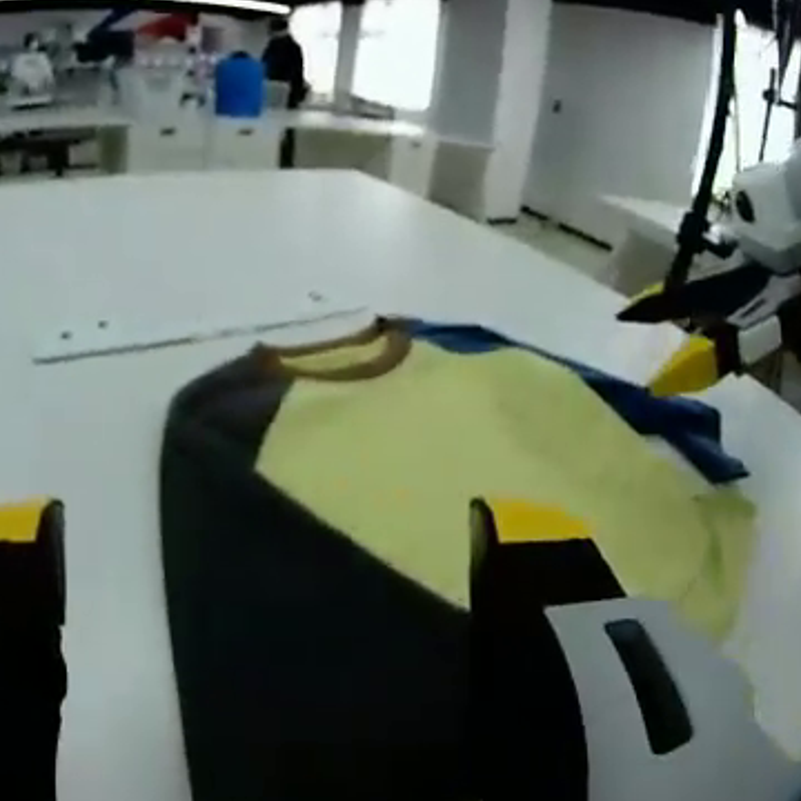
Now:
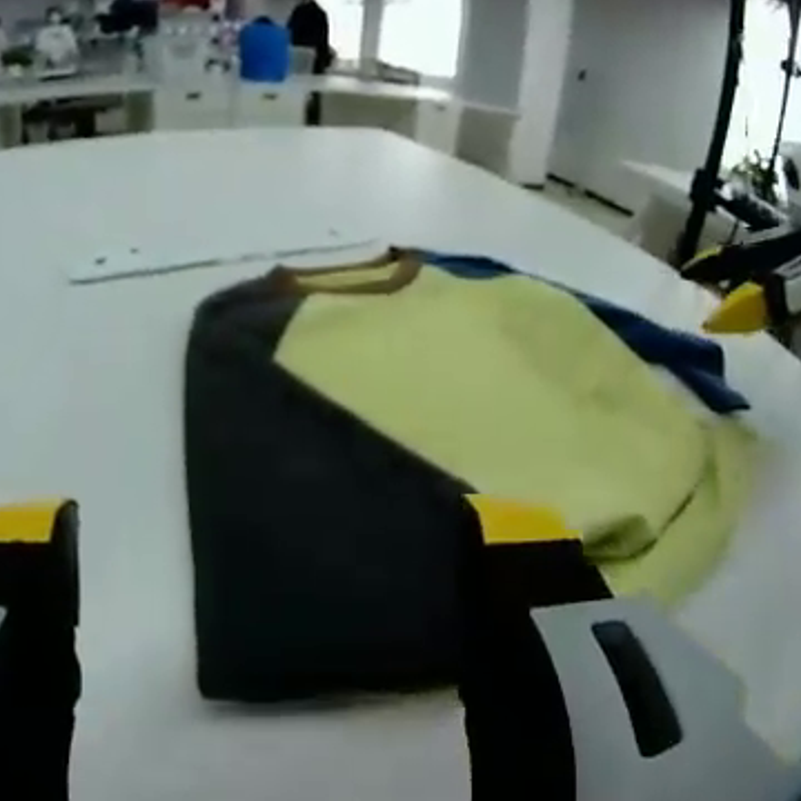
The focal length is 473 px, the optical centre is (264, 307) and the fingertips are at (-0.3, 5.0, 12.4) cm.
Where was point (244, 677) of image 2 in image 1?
out of view
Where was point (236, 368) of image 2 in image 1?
[217, 479]
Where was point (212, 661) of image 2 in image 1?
out of view
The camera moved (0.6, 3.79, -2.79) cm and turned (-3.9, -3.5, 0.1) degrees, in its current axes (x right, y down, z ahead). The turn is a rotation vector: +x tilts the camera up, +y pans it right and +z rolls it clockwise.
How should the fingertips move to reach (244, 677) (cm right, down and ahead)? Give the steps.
Same point in image 1: out of view, so can't triangulate
Estimated depth ≈ 12.3 cm
Right of the camera ≈ -0.7 cm
Down from the camera ≈ 12.5 cm
From the fingertips = (right, down, depth) - fingertips = (-0.7, 12.5, 12.3) - (-0.3, 5.0, 12.4) = (-0.4, 7.5, -0.1) cm
Between the fingers? no
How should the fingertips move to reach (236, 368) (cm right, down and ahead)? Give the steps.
Same point in image 1: (217, 479)
Lens distortion: too large to triangulate
Estimated depth ≈ 27.1 cm
Right of the camera = (x - centre x) * depth / focal length = (236 - 264) * 27.1 / 473 = -1.6 cm
Down from the camera = (y - centre y) * depth / focal length = (368 - 307) * 27.1 / 473 = 3.5 cm
From the fingertips = (right, down, depth) - fingertips = (-1.6, 3.5, 27.1) - (-0.3, 5.0, 12.4) = (-1.3, -1.5, 14.7) cm
Between the fingers? no
